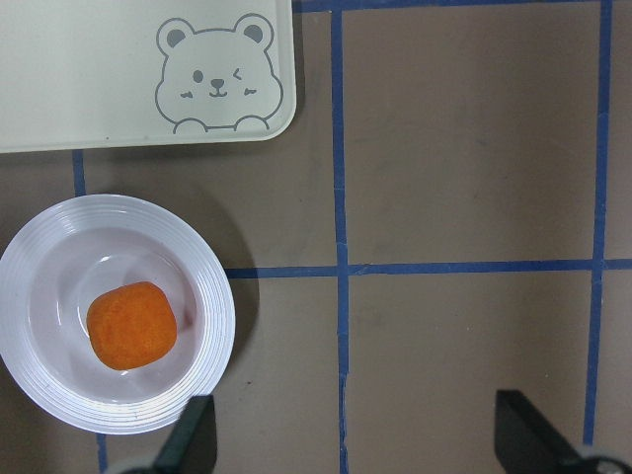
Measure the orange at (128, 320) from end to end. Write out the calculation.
True size ≈ 6.7 cm
Edge pixels: (116, 289), (146, 364)
Size in pixels = √((146 - 116)² + (364 - 289)²) = 81 px
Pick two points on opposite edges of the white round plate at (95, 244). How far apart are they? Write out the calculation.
True size ≈ 22.1 cm
Edge pixels: (117, 196), (117, 434)
Size in pixels = 434 - 196 = 238 px
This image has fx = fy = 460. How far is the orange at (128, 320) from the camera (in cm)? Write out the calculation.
Depth = focal length × true size / size in pixels = 460 × 6.7 / 81 = 38.0 cm
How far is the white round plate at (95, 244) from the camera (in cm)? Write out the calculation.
Depth = focal length × true size / size in pixels = 460 × 22.1 / 238 = 42.7 cm
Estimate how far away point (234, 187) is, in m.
0.426
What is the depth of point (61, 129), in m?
0.421
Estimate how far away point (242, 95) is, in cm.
41.3
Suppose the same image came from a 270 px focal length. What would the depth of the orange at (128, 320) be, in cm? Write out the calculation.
Depth = focal length × true size / size in pixels = 270 × 6.7 / 81 = 22.3 cm
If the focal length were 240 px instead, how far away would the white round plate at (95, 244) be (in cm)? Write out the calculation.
Depth = focal length × true size / size in pixels = 240 × 22.1 / 238 = 22.3 cm
